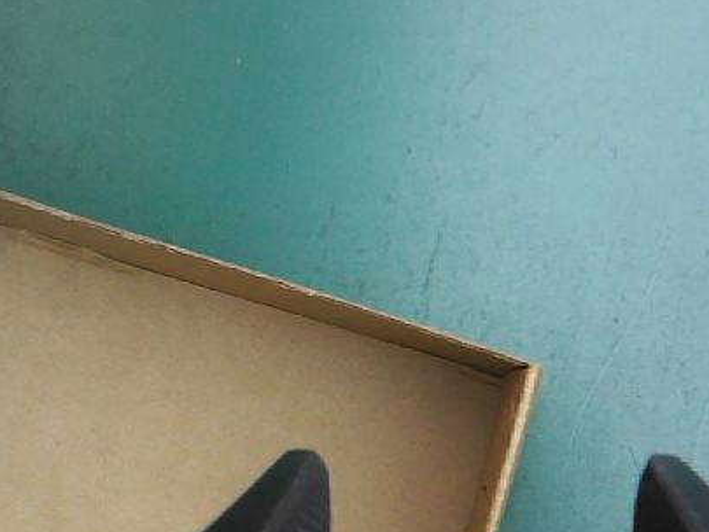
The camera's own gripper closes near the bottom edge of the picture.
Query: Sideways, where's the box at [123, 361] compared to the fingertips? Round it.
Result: Left: 14 centimeters.
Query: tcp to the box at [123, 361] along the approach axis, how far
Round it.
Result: 22 centimeters.
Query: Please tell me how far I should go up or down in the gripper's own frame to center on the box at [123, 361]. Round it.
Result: Down: 8 centimeters.
